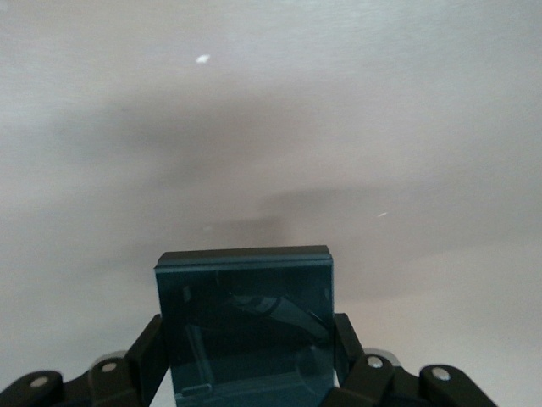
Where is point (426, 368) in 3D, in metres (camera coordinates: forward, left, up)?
(0.104, -0.049, -0.052)

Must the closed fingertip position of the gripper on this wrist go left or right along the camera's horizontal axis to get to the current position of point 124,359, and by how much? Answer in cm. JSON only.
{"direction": "left", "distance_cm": 4.2}

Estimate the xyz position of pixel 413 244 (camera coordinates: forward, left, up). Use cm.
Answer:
(21.3, -9.2, -2.6)

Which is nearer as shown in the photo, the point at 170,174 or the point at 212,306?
the point at 212,306

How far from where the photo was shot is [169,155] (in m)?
0.187

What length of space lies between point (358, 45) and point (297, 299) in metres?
0.130

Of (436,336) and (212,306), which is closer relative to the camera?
(212,306)

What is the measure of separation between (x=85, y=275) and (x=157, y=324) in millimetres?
106

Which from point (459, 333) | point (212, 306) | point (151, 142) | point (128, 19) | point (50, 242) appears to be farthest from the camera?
point (459, 333)

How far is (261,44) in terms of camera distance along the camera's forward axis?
0.166 m

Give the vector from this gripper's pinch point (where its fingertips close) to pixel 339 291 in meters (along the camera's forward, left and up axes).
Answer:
(0.062, -0.056, 0.000)

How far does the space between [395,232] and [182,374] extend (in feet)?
0.483

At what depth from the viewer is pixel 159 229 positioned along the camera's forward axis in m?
0.204

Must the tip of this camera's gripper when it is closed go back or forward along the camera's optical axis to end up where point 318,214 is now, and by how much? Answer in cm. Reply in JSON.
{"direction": "forward", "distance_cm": 4.0}

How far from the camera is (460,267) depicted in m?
0.220

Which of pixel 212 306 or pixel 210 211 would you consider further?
pixel 210 211

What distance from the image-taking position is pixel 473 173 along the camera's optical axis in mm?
195

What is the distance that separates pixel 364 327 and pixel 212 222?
0.445ft

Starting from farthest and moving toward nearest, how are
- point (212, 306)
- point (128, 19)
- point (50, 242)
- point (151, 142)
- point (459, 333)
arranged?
point (459, 333) > point (50, 242) > point (151, 142) > point (128, 19) > point (212, 306)

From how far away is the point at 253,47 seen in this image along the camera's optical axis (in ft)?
0.546

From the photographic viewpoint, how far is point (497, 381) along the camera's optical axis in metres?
0.262

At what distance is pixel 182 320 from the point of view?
132 millimetres

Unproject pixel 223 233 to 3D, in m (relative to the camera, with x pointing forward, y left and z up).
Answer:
(0.207, 0.031, -0.018)

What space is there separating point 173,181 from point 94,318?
122 mm

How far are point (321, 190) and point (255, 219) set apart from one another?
4.4 centimetres

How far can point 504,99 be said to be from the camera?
179mm

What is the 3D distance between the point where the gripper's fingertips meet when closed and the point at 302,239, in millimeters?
66
